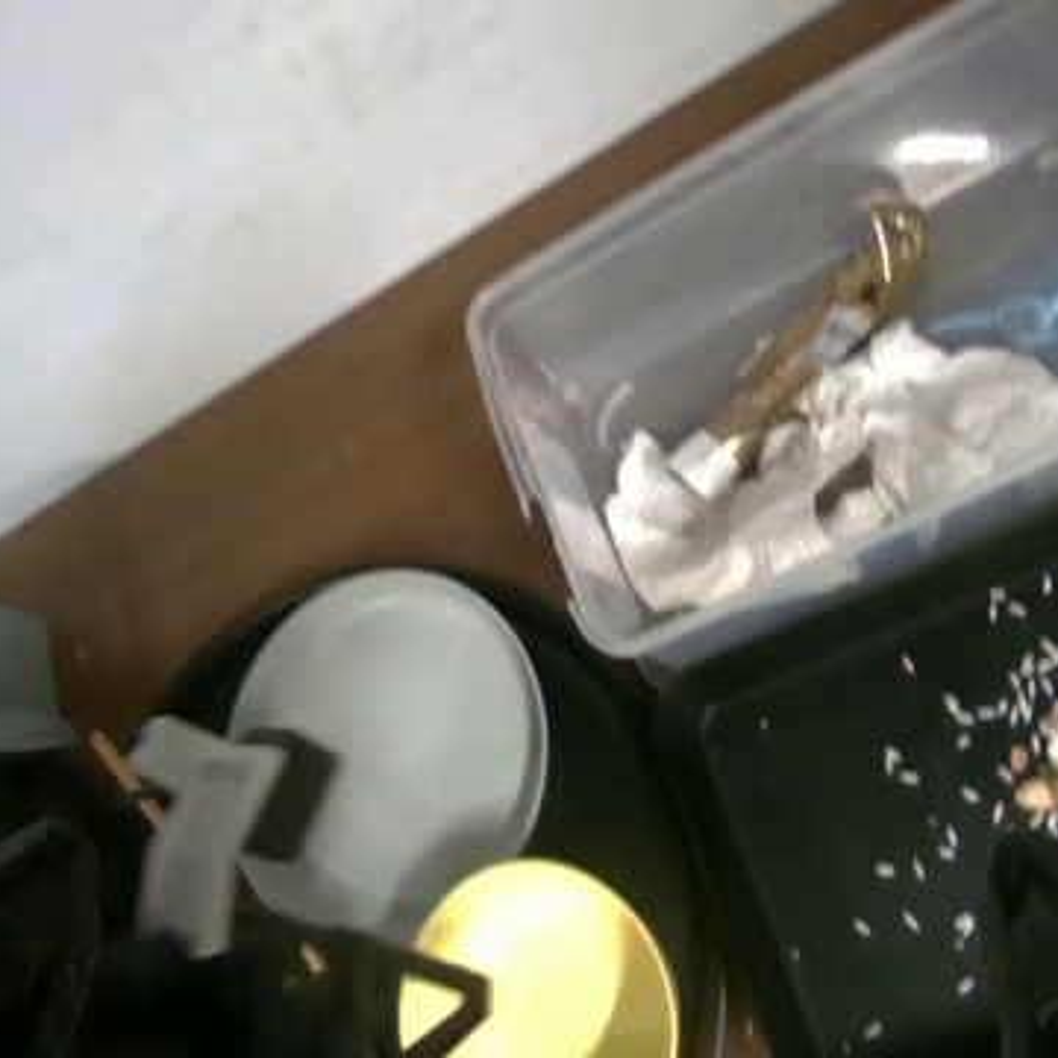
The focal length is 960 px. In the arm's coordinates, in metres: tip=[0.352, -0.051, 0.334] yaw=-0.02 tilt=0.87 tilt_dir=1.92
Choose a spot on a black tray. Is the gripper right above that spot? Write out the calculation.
Black tray: pixel (786, 718)
Where the gripper would land: (862, 888)
Error right in the image ≈ -0.024 m
Error up in the image ≈ 0.070 m
Image right, in the arm's axes = (cos(yaw), sin(yaw)) = (cos(-0.02), sin(-0.02)) = (1.000, -0.020)
Image up, in the arm's axes = (-sin(yaw), cos(yaw)) = (0.020, 1.000)
Move = error right × image right + error up × image up = -0.024 × (1.000, -0.020) + 0.070 × (0.020, 1.000) = (-0.023, 0.070) m
Goal = tip + move = (0.352, -0.051) + (-0.023, 0.070) = (0.329, 0.019) m
Distance to move = √((-0.023)² + 0.070²) = 0.074 m
Lined up (within 0.02 m)? 0.074 ≥ 0.02, so no
